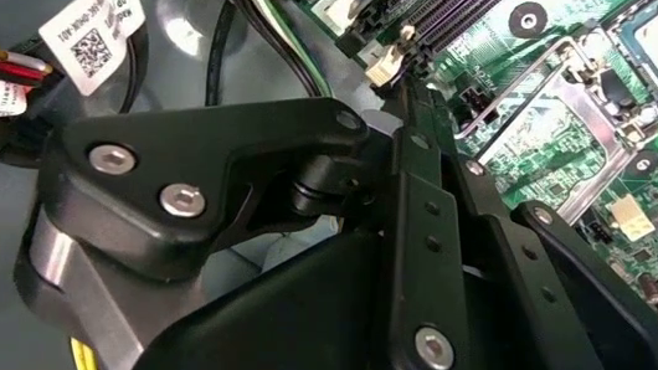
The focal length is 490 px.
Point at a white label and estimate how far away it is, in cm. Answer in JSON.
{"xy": [87, 34], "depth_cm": 7.7}
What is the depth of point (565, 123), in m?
0.17
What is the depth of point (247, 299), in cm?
6.7
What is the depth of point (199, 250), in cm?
7.1
